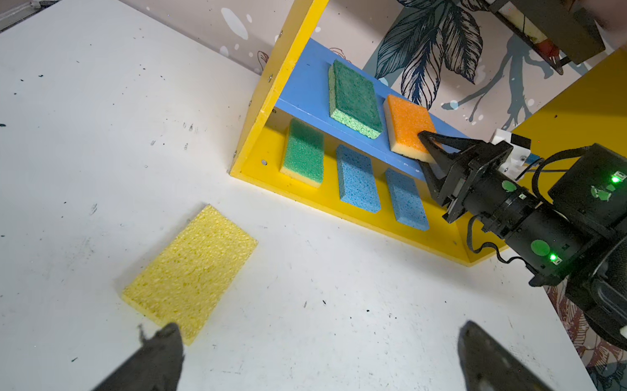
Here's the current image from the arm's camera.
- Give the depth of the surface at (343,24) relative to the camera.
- 54.9cm
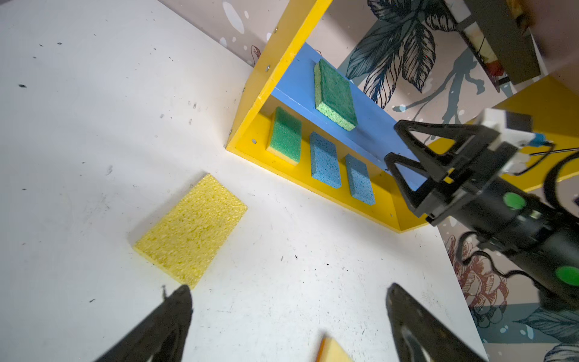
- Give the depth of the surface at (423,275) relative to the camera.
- 54.2cm
